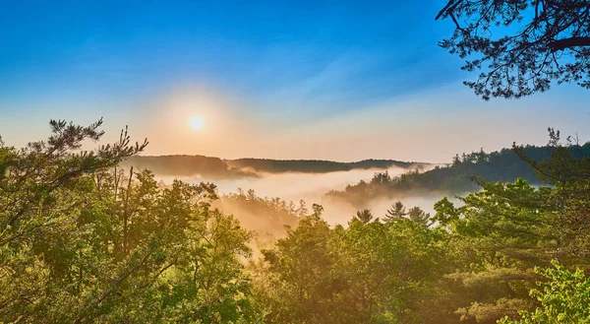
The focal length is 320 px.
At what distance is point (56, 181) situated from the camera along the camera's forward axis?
6930 mm

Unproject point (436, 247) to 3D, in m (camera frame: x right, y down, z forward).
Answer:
(11.77, 7.14, 26.50)

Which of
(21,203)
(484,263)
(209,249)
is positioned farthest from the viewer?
(484,263)

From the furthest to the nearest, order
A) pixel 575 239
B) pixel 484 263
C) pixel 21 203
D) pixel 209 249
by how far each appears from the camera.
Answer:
pixel 484 263
pixel 209 249
pixel 575 239
pixel 21 203

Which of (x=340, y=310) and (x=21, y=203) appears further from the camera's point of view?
(x=340, y=310)

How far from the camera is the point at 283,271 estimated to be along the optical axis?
24516mm

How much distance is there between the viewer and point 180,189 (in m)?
15.5

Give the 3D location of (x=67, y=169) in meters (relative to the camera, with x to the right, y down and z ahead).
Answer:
(-5.10, 0.18, 7.12)

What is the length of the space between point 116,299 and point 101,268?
135cm

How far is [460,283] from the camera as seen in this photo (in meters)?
25.2

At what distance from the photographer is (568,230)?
788cm

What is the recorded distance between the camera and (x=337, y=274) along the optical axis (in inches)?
930

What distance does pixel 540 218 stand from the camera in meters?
15.1

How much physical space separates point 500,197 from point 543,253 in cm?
313

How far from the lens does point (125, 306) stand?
6504 mm

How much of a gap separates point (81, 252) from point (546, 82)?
1105 cm

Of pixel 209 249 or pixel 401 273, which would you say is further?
pixel 401 273

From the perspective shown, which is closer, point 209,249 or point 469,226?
point 209,249

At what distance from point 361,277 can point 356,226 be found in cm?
382

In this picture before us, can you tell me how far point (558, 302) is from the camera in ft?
32.4

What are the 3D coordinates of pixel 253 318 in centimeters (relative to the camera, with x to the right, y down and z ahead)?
(-228, 853, 1734)

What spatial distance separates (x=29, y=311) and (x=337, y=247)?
20.9 metres

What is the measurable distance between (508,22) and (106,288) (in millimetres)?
9770
